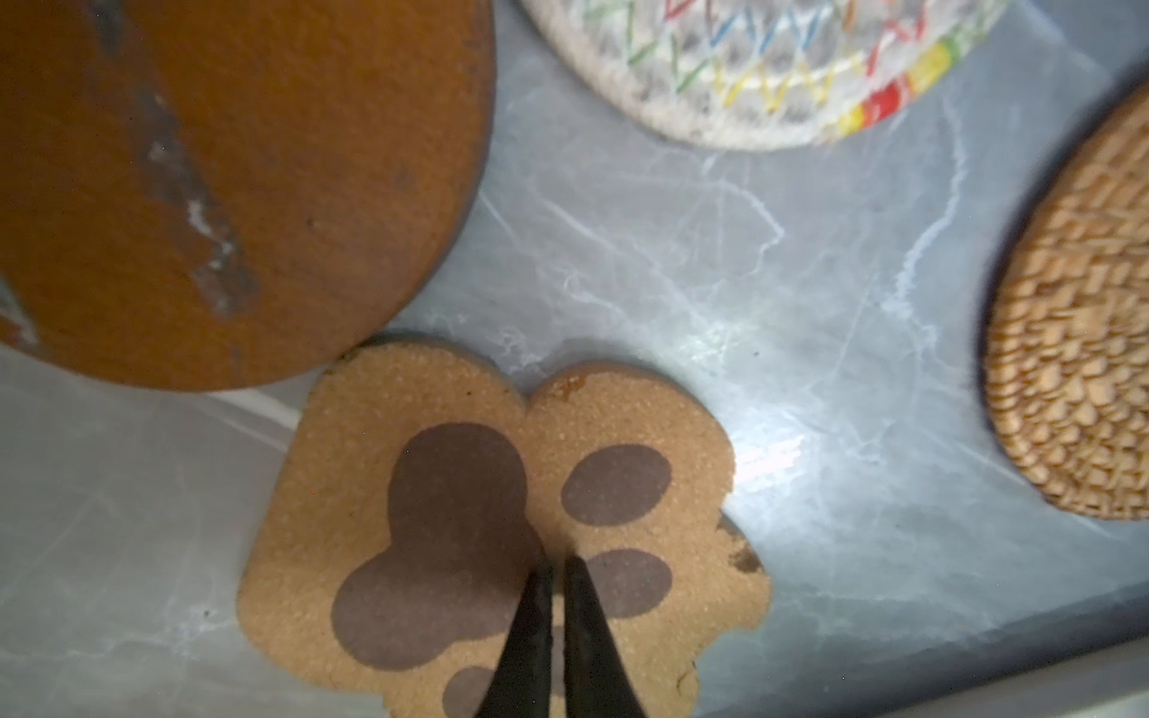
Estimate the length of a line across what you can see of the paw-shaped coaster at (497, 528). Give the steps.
Real size ≈ 11.6 cm
Edges: (267, 514), (761, 570)
Apparent size = sqrt((761 - 267)^2 + (570 - 514)^2) = 497 px
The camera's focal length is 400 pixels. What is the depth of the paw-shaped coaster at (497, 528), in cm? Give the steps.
Depth = focal length * real size / apparent size = 400 * 11.6 / 497 = 9.3 cm
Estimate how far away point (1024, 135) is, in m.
0.082
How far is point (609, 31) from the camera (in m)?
0.066
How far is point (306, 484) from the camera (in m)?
0.085
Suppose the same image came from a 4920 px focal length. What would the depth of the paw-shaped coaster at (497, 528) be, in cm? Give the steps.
Depth = focal length * real size / apparent size = 4920 * 11.6 / 497 = 114.8 cm
